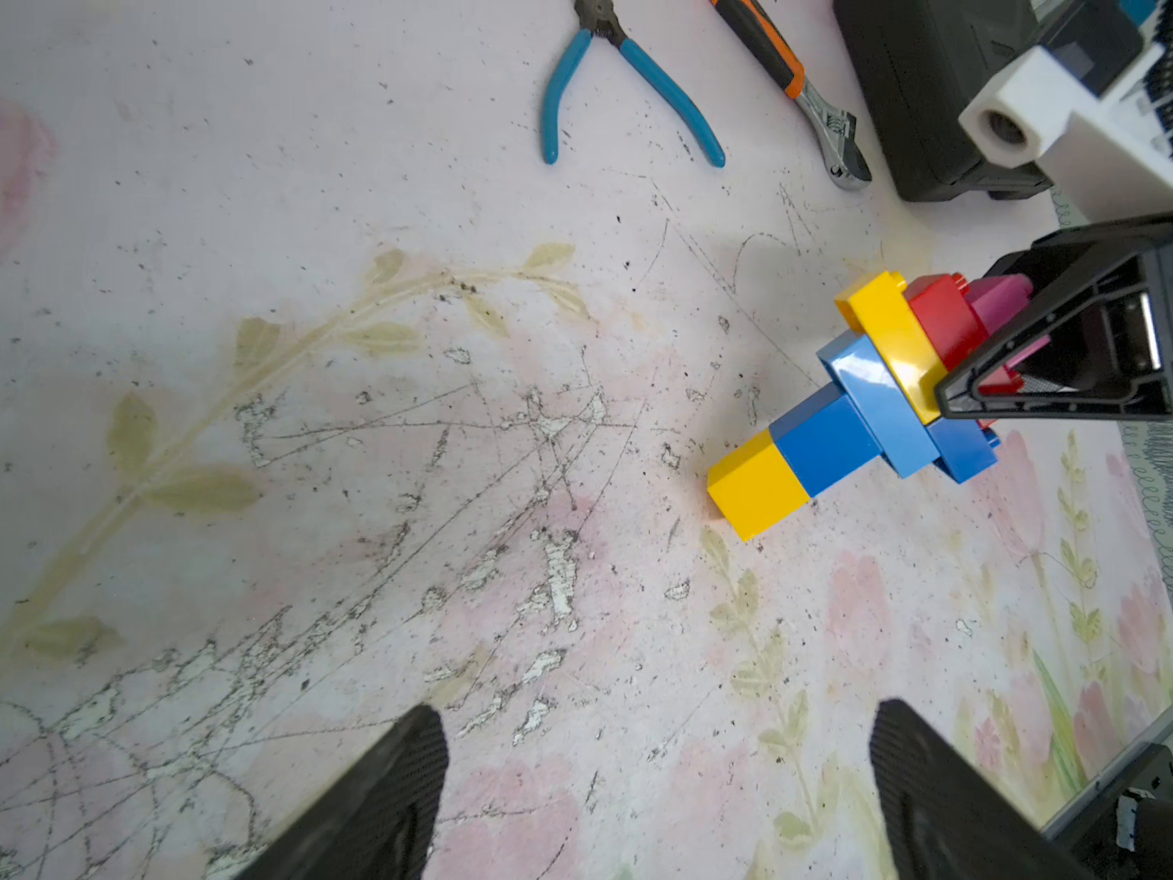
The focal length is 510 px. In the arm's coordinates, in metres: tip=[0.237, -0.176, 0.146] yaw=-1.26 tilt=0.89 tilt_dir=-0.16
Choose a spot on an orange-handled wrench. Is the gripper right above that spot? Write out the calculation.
Orange-handled wrench: at (788, 74)
Going straight down, the gripper lands at: (498, 668)
Error right in the image ~ 0.168 m
Error up in the image ~ 0.365 m
Image right, in the arm's axes = (cos(yaw), sin(yaw)) = (cos(-1.26), sin(-1.26)) = (0.306, -0.952)
Image up, in the arm's axes = (-sin(yaw), cos(yaw)) = (0.952, 0.306)
Move = error right * image right + error up * image up = 0.168 * (0.306, -0.952) + 0.365 * (0.952, 0.306) = (0.399, -0.048) m
Target = tip + move = (0.237, -0.176) + (0.399, -0.048) = (0.636, -0.224) m
Distance to move = sqrt(0.399**2 + (-0.048)**2) = 0.402 m
Lined up (within 0.02 m)? 0.402 >= 0.02, so no
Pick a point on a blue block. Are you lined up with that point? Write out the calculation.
Blue block: at (849, 427)
Going straight down, the gripper lands at: (498, 668)
Error right in the image ~ 0.129 m
Error up in the image ~ 0.093 m
Image right, in the arm's axes = (cos(yaw), sin(yaw)) = (cos(-1.26), sin(-1.26)) = (0.306, -0.952)
Image up, in the arm's axes = (-sin(yaw), cos(yaw)) = (0.952, 0.306)
Move = error right * image right + error up * image up = 0.129 * (0.306, -0.952) + 0.093 * (0.952, 0.306) = (0.128, -0.094) m
Target = tip + move = (0.237, -0.176) + (0.128, -0.094) = (0.365, -0.270) m
Distance to move = sqrt(0.128**2 + (-0.094)**2) = 0.159 m
Lined up (within 0.02 m)? 0.159 >= 0.02, so no
